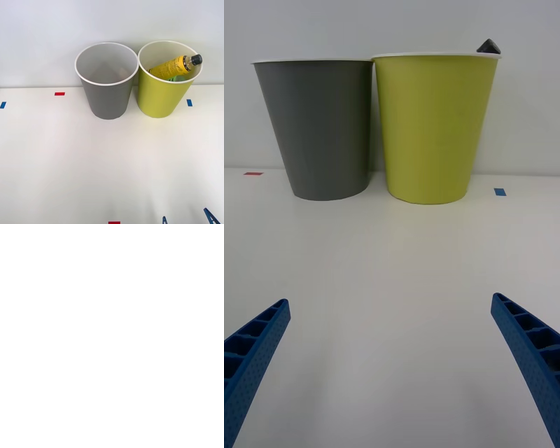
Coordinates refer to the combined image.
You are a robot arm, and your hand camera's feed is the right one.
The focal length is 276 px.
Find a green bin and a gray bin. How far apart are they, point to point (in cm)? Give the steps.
Green bin: at (431, 126), depth ≈ 41.6 cm
Gray bin: at (318, 126), depth ≈ 44.0 cm
Difference in the image plane ≈ 17.9 cm
Depth difference = 44.0 - 41.6 = 2.4 cm
Straight-line distance = √(difference in the image plane² + depth difference²) = √(17.9² + 2.4²) = 18.1 cm
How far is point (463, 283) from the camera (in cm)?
30.7
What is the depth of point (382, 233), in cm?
40.7
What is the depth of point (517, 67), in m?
0.52
